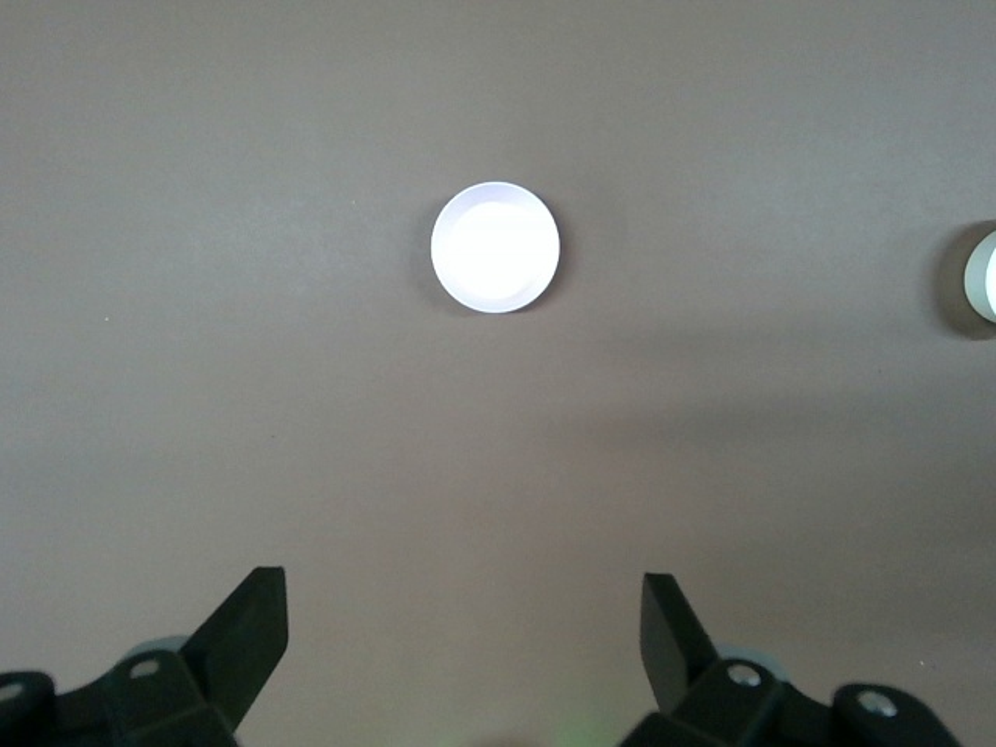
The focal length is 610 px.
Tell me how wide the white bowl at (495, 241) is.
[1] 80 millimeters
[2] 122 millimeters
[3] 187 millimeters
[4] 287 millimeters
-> 2
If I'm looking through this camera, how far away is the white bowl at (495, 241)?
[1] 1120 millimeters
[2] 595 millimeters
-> 2
